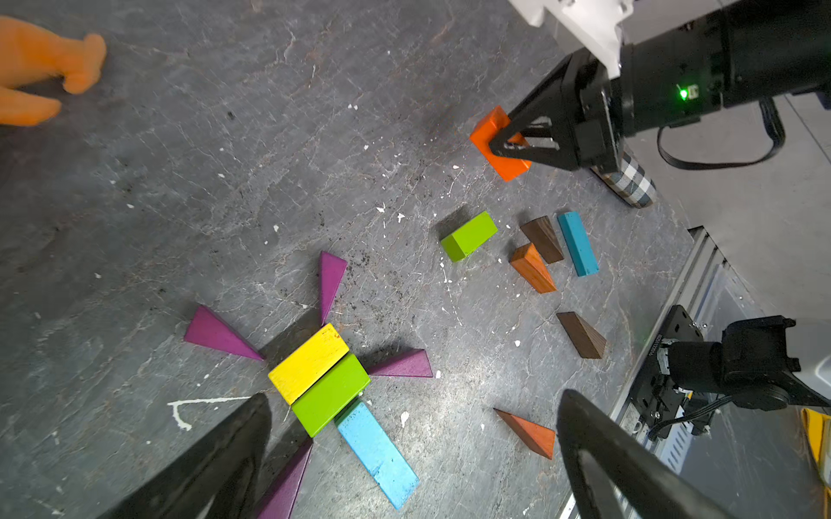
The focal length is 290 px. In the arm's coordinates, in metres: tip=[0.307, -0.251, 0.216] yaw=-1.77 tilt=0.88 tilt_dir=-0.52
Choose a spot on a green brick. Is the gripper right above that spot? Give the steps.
Green brick: at (344, 381)
Going straight down, the gripper lands at: (342, 381)
Offset right in the image ≈ 0.001 m
Offset up in the image ≈ 0.000 m
Image right, in the arm's axes = (cos(yaw), sin(yaw)) = (cos(-1.77), sin(-1.77)) = (-0.198, -0.980)
Image up, in the arm's axes = (-sin(yaw), cos(yaw)) = (0.980, -0.198)
Move = offset right * image right + offset up * image up = 0.001 * (-0.198, -0.980) + 0.000 * (0.980, -0.198) = (0.000, -0.001) m
Goal = tip + move = (0.307, -0.251) + (0.000, -0.001) = (0.307, -0.252) m
Distance to move = sqrt(0.000^2 + (-0.001)^2) = 0.001 m
Lined up (within 0.02 m)? 0.001 < 0.02, so yes
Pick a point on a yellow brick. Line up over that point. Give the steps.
Yellow brick: at (298, 372)
Going straight down, the gripper lands at: (342, 381)
Offset right in the image ≈ -0.036 m
Offset up in the image ≈ 0.007 m
Image right, in the arm's axes = (cos(yaw), sin(yaw)) = (cos(-1.77), sin(-1.77)) = (-0.198, -0.980)
Image up, in the arm's axes = (-sin(yaw), cos(yaw)) = (0.980, -0.198)
Move = offset right * image right + offset up * image up = -0.036 * (-0.198, -0.980) + 0.007 * (0.980, -0.198) = (0.014, 0.034) m
Goal = tip + move = (0.307, -0.251) + (0.014, 0.034) = (0.321, -0.217) m
Distance to move = sqrt(0.014^2 + 0.034^2) = 0.037 m
Already lined up (within 0.02 m)? 0.037 >= 0.02, so no
